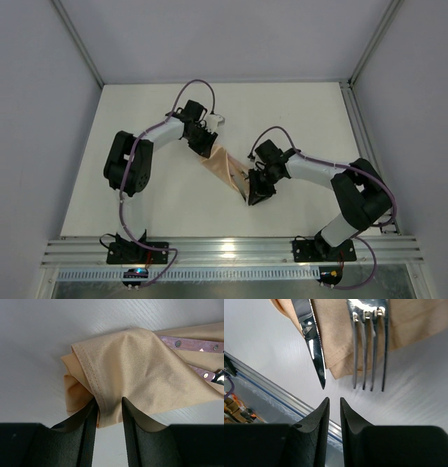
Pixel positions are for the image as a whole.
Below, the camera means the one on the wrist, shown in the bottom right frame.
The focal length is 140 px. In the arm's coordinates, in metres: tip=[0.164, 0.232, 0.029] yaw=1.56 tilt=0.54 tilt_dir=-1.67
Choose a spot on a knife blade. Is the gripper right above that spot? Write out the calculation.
Knife blade: pixel (313, 337)
Going straight down, the gripper lands at: (342, 387)
Offset right in the picture ≈ -0.014 m
Offset up in the picture ≈ 0.072 m
Picture right, in the arm's axes = (cos(yaw), sin(yaw)) = (cos(1.56), sin(1.56)) = (0.011, 1.000)
Picture up, in the arm's axes = (-sin(yaw), cos(yaw)) = (-1.000, 0.011)
Move = offset right × picture right + offset up × picture up = -0.014 × (0.011, 1.000) + 0.072 × (-1.000, 0.011) = (-0.072, -0.013) m
Goal = tip + move = (0.164, 0.232) + (-0.072, -0.013) = (0.092, 0.219) m
Distance to move = √((-0.072)² + (-0.013)²) = 0.073 m
Lined up (within 0.02 m)? 0.073 ≥ 0.02, so no
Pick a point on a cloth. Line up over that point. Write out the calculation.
Cloth: pixel (336, 337)
Going straight down, the gripper lands at: (342, 387)
Offset right in the picture ≈ 0.002 m
Offset up in the picture ≈ 0.074 m
Picture right, in the arm's axes = (cos(yaw), sin(yaw)) = (cos(1.56), sin(1.56)) = (0.011, 1.000)
Picture up, in the arm's axes = (-sin(yaw), cos(yaw)) = (-1.000, 0.011)
Move = offset right × picture right + offset up × picture up = 0.002 × (0.011, 1.000) + 0.074 × (-1.000, 0.011) = (-0.074, 0.003) m
Goal = tip + move = (0.164, 0.232) + (-0.074, 0.003) = (0.090, 0.235) m
Distance to move = √((-0.074)² + 0.003²) = 0.074 m
Lined up before the move (within 0.02 m)? 0.074 ≥ 0.02, so no
